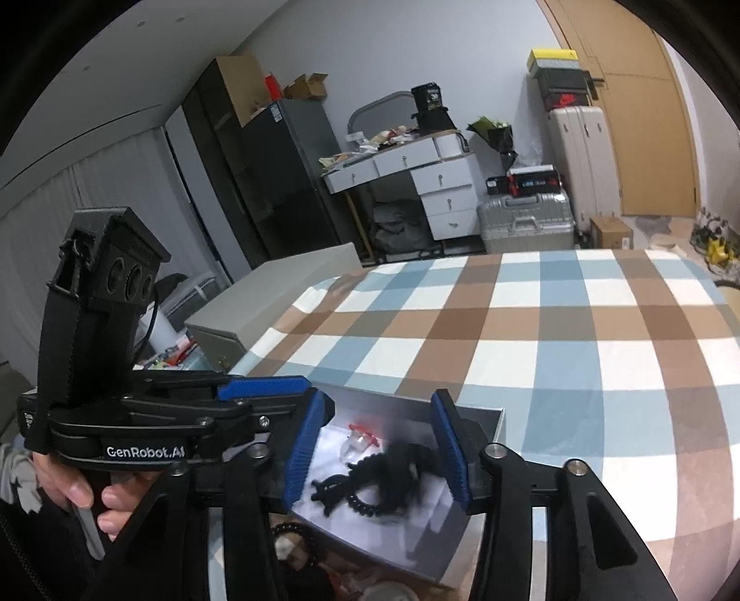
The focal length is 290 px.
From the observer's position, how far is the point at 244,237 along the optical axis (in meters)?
2.559

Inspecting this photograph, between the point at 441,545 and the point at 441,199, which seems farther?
the point at 441,199

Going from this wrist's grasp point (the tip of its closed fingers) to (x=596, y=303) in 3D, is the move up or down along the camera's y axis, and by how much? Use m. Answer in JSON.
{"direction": "up", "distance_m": 0.057}

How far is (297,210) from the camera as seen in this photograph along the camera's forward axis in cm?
199.4

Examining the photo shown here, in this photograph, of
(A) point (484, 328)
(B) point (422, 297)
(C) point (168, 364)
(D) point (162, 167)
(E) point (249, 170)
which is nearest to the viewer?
(A) point (484, 328)

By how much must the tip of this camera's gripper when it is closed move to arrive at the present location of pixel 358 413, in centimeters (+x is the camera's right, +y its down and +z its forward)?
(-1.6, 3.5, 8.3)

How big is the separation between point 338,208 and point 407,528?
2.062 metres

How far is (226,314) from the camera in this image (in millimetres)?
556

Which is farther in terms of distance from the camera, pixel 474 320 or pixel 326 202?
pixel 326 202

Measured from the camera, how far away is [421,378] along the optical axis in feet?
0.898

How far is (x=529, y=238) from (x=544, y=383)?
3.923 feet

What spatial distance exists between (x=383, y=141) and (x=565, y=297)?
1.676 m

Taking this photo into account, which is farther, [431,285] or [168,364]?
[168,364]

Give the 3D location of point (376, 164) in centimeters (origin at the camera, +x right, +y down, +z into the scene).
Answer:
(-1.2, -93.4, 152.1)

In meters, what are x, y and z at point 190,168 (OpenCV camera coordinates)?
(-2.008, -1.639, 2.241)

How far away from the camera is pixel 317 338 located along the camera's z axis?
16.50 inches

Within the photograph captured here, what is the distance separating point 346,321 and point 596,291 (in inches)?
13.88

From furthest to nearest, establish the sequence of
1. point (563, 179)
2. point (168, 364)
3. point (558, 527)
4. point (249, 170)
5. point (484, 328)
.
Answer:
point (249, 170) > point (563, 179) > point (168, 364) > point (484, 328) > point (558, 527)

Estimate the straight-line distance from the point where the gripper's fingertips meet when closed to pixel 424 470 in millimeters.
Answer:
87

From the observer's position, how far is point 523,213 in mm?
1123

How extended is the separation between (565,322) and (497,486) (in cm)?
26.1

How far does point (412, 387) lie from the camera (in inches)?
10.53

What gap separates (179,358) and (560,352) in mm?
1065

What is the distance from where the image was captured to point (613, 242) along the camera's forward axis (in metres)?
0.909

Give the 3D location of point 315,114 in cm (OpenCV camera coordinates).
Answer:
(-48.8, -159.8, 174.6)

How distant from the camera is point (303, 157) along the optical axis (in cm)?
168.6

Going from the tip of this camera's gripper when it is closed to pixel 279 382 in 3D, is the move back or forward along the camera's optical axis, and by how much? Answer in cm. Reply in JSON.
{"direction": "forward", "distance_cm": 3.7}
